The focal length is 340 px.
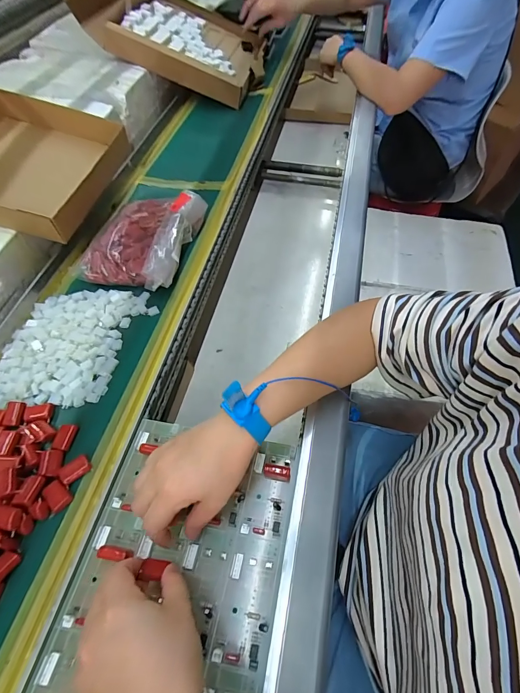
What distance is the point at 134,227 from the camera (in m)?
0.507

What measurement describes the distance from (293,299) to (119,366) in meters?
0.317

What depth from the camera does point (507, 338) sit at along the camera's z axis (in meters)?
0.233

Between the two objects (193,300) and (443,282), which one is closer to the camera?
(193,300)

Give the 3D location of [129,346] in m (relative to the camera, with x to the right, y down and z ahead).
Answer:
(-0.164, 0.001, 0.456)

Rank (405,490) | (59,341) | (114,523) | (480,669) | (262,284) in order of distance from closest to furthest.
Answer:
(480,669)
(405,490)
(114,523)
(59,341)
(262,284)

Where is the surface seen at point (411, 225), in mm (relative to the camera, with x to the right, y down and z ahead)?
(411, -324, 884)

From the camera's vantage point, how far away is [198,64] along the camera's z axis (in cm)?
73.2

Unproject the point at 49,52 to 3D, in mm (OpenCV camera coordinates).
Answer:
(-442, -629, 789)

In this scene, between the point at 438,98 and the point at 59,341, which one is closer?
the point at 59,341

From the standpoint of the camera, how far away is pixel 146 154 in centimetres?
68.0

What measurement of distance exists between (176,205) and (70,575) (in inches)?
18.07

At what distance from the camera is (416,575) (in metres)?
0.263

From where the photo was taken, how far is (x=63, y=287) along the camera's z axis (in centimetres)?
50.9

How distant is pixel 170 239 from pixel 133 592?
1.311 feet

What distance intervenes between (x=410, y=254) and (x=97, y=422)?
0.775m

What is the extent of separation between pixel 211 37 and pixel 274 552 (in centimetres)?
110.4

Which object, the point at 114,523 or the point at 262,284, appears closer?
the point at 114,523

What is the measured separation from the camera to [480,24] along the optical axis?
26.02 inches

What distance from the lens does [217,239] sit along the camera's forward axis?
563 mm

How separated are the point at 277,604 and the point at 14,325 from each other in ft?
1.474

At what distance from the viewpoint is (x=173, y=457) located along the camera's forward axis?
301 mm

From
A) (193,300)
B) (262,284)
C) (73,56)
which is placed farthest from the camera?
(73,56)
